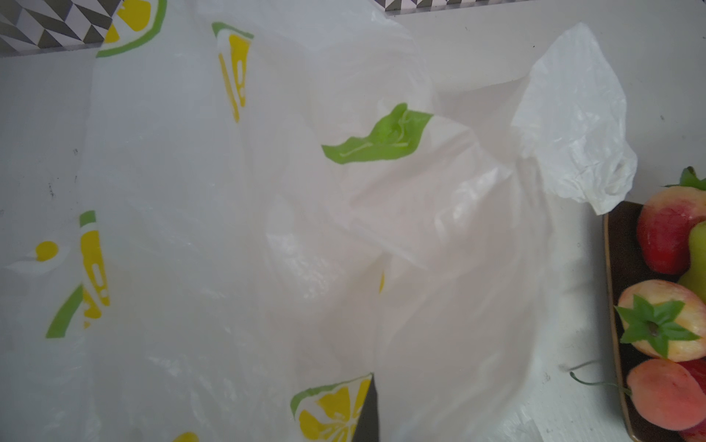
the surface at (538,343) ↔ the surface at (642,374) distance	7.3 cm
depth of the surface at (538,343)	22.0 cm
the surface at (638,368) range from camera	19.8 cm
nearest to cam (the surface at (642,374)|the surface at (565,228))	The surface at (642,374)
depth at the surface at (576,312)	23.4 cm
